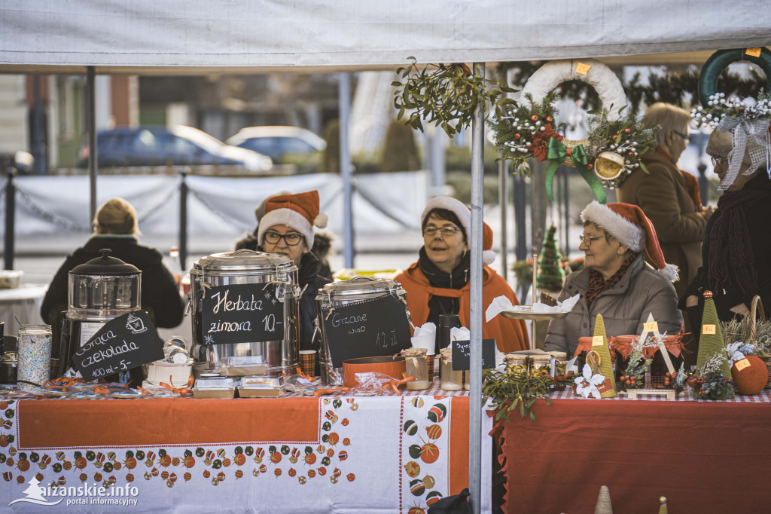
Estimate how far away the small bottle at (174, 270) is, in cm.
1131.6
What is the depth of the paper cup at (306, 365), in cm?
660.2
